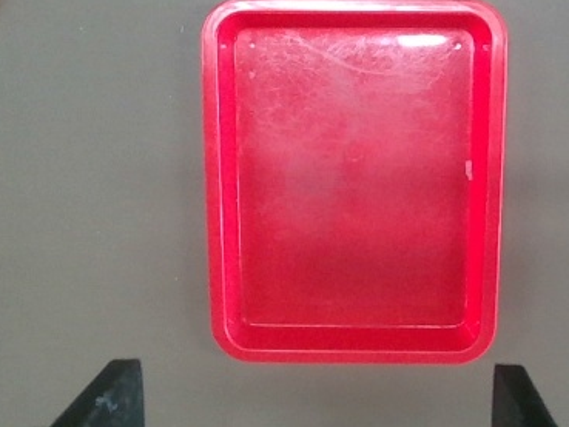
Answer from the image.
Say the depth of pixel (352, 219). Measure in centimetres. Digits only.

56.4

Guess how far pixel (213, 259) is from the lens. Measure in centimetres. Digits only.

56.2

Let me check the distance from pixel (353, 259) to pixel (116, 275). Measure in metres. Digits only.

0.232

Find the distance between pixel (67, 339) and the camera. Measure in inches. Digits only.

25.0

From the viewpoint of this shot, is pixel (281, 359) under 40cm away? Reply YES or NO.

NO.

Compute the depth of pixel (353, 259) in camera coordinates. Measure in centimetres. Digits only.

57.2

